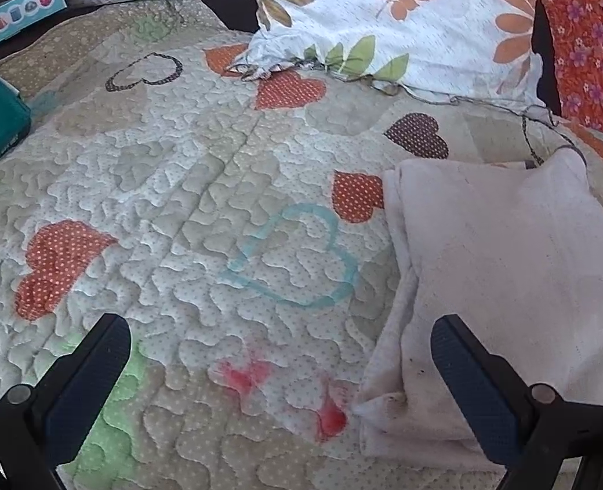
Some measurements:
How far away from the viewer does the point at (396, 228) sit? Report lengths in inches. 10.2 inches
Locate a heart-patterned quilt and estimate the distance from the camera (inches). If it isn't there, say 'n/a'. (199, 201), 11.0 inches
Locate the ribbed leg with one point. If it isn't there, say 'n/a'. n/a
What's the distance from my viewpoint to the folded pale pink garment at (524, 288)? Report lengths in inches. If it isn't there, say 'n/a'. 7.0 inches
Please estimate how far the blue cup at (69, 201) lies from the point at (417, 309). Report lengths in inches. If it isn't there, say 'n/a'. n/a
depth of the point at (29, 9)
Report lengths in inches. 13.4 inches
